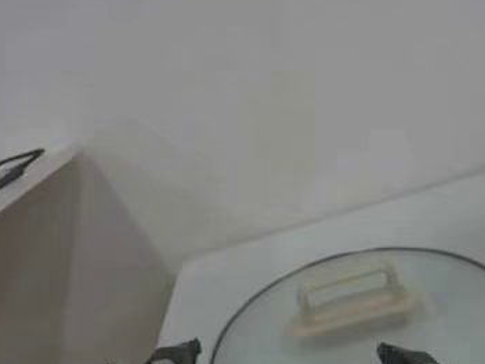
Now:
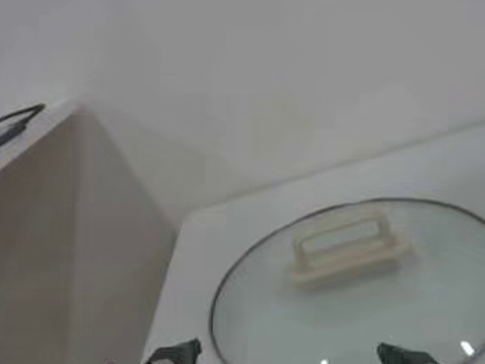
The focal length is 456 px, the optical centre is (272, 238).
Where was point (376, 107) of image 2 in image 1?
[379, 154]
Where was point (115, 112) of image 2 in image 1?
[115, 157]
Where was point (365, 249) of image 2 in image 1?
[373, 303]
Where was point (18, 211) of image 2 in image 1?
[12, 255]
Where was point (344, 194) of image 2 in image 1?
[348, 242]
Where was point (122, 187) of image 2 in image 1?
[119, 232]
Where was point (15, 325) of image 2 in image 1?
out of view
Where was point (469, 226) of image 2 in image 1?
[479, 278]
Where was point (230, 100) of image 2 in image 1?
[231, 146]
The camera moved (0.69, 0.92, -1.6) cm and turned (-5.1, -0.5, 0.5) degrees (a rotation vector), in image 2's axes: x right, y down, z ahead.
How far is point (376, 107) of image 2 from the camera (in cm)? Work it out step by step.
In image 1: (379, 154)
Lens distortion: small
Without the rotation = (379, 154) rotated by (5.1, 0.5, -0.5) degrees = (385, 110)
Shift in x = 385 - 376 = 9 px, too small to triangulate
Depth ≈ 60.6 cm
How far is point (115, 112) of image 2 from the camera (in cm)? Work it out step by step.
In image 1: (115, 157)
Lens distortion: small
Without the rotation = (115, 157) rotated by (5.1, 0.5, -0.5) degrees = (115, 116)
Shift in y = 116 - 112 = 4 px, too small to triangulate
Depth ≈ 59.6 cm
